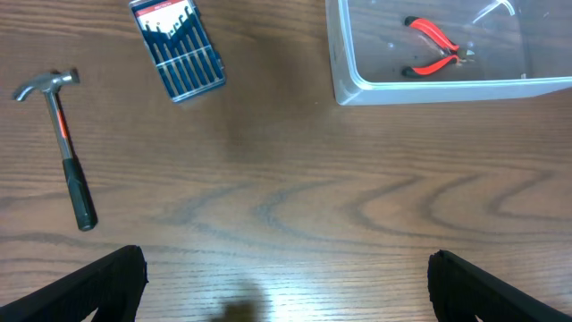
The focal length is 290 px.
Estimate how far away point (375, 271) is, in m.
0.35
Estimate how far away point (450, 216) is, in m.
0.37
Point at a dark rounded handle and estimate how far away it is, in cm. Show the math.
Position in the image: (86, 217)
Endpoints: (71, 158), (89, 229)
Apparent size = sqrt((89 - 71)^2 + (229 - 158)^2) = 73 px
Real size ≈ 8.2 cm
Depth = focal length * real size / apparent size = 290 * 8.2 / 73 = 32.6 cm
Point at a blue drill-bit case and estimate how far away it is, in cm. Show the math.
Position in the image: (188, 61)
Endpoints: (151, 55), (204, 30)
Apparent size = sqrt((204 - 151)^2 + (55 - 30)^2) = 59 px
Real size ≈ 7.0 cm
Depth = focal length * real size / apparent size = 290 * 7.0 / 59 = 34.4 cm
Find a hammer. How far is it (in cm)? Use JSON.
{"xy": [48, 81], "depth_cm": 32.8}
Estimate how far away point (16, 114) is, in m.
0.33
